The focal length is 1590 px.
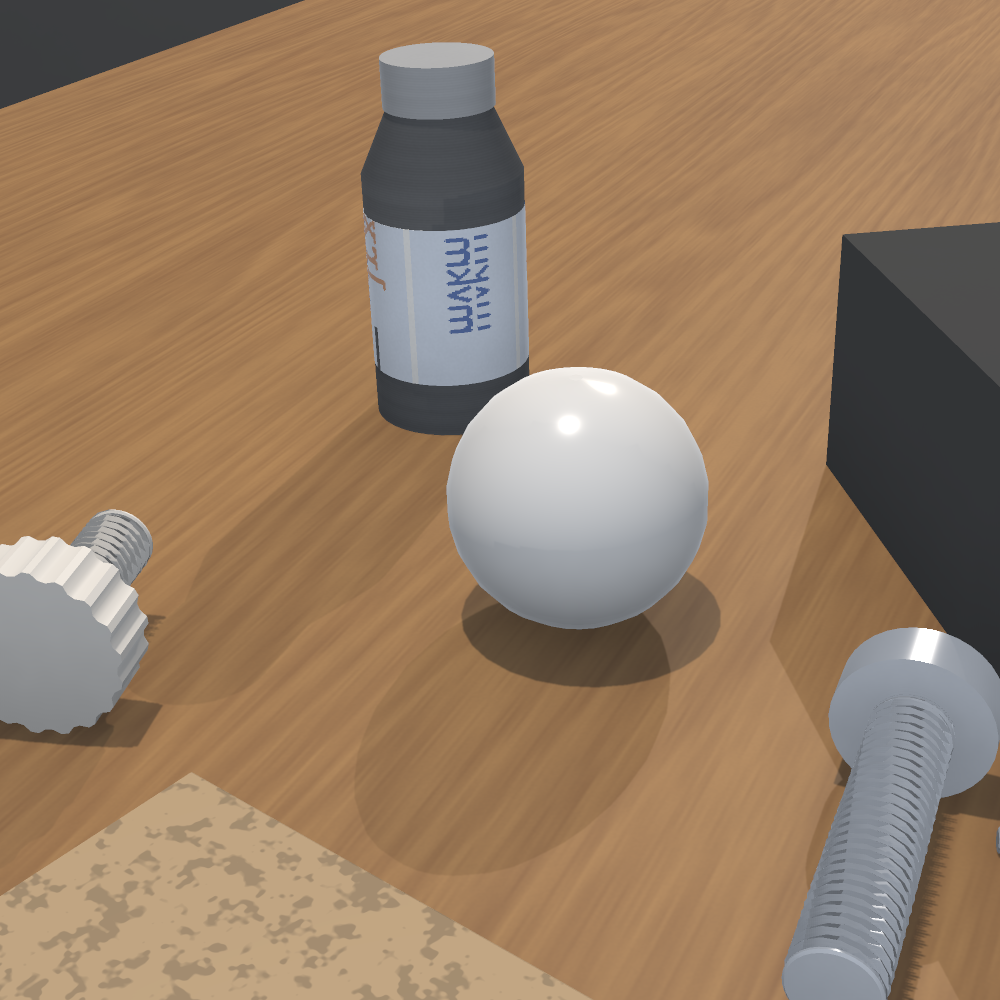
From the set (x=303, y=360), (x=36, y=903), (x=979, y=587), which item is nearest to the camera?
(x=36, y=903)

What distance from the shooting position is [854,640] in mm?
343

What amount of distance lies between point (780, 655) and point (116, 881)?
0.152 metres

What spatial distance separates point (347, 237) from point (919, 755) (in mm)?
375

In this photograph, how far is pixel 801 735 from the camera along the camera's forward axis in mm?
314

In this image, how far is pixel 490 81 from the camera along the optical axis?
0.411m

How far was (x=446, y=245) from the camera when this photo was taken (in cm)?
41.4

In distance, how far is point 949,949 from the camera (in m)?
0.262

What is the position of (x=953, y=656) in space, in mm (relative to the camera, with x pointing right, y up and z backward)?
(81, -28, -285)

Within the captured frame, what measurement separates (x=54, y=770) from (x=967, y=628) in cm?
18.9

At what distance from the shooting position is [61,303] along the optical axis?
542 mm

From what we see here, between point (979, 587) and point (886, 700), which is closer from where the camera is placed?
point (886, 700)

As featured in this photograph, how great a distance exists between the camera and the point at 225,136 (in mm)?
726

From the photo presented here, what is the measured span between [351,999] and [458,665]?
0.389 feet

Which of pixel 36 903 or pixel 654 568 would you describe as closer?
pixel 36 903

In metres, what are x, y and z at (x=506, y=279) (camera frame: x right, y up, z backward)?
(0.002, 0.059, -0.426)

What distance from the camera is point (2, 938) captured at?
0.241 metres
